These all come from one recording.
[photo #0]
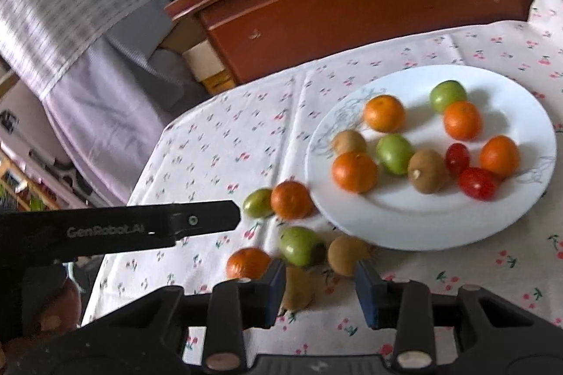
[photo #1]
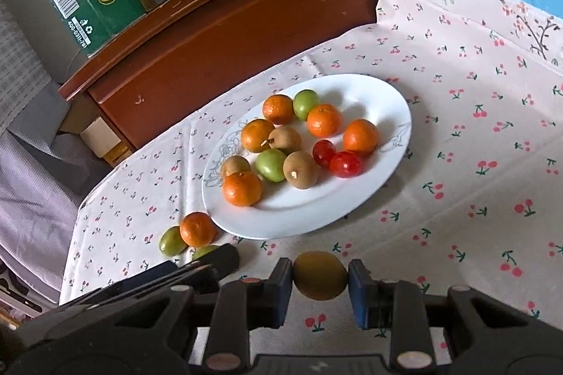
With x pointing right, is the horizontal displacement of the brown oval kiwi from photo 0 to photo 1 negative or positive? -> negative
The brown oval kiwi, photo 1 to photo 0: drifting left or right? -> right
